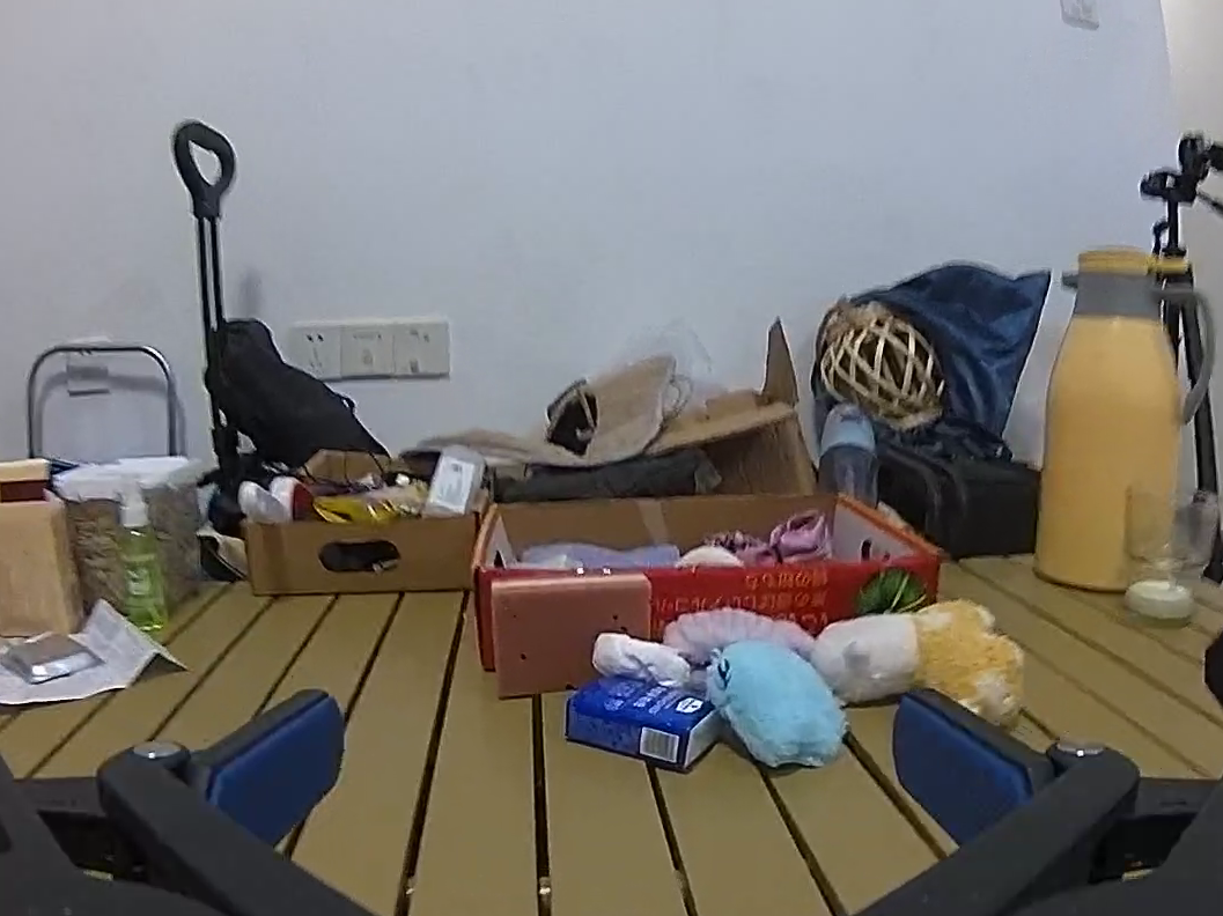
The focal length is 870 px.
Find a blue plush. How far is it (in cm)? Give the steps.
Location: (776, 703)
Opposite edges: (729, 643), (821, 766)
Apparent span = √((821 − 729)² + (766 − 643)²) = 154 px
Actual span ≈ 8.4 cm
Distance = focal length × actual span / apparent span = 870 × 8.4 / 154 = 47.5 cm
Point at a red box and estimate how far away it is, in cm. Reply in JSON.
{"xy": [899, 580], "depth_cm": 57.4}
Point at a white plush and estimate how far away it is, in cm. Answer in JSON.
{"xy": [869, 645], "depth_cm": 49.1}
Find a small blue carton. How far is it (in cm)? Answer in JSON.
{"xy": [643, 721], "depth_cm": 43.5}
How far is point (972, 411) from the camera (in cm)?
116.4
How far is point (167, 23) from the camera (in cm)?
113.7
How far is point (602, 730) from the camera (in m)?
0.446
